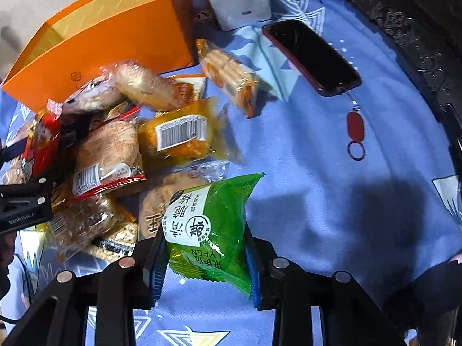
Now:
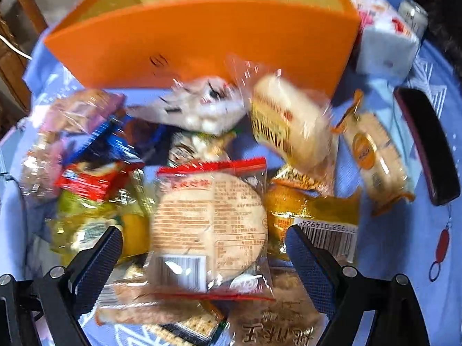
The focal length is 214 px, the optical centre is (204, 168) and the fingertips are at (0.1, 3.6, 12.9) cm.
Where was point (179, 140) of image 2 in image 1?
[94, 119]
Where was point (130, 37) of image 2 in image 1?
[54, 66]
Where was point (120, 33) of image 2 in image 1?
[47, 65]
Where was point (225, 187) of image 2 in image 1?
[112, 127]
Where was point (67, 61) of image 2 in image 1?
[21, 99]
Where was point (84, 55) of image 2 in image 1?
[30, 91]
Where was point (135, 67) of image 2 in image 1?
[63, 86]
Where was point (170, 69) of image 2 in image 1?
[83, 80]
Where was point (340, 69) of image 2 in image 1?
[181, 35]
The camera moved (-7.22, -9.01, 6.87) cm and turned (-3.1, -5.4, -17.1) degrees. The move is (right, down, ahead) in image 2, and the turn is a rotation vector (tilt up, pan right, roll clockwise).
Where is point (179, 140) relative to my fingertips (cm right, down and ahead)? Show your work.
Same point in image 1: (94, 119)
Lens distortion: too large to triangulate
Depth by eye: about 18.2 cm
Right of the camera = (x - centre x) * depth / focal length = (179 - 204) * 18.2 / 214 = -2.1 cm
Down from the camera = (y - centre y) * depth / focal length = (140 - 168) * 18.2 / 214 = -2.4 cm
From the fingertips = (right, down, depth) - fingertips = (-2.1, -2.4, 18.2) - (0.1, 3.6, 12.9) = (-2.2, -6.0, 5.3) cm
Would the fingertips close on that exact spot? no
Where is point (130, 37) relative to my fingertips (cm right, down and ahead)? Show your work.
Same point in image 1: (54, 66)
Lens distortion: too large to triangulate
Depth by eye: about 16.4 cm
Right of the camera: about -7.0 cm
Down from the camera: about -12.4 cm
From the fingertips = (right, down, depth) - fingertips = (-7.0, -12.4, 16.4) - (0.1, 3.6, 12.9) = (-7.1, -16.0, 3.5) cm
Would the fingertips close on that exact spot? no
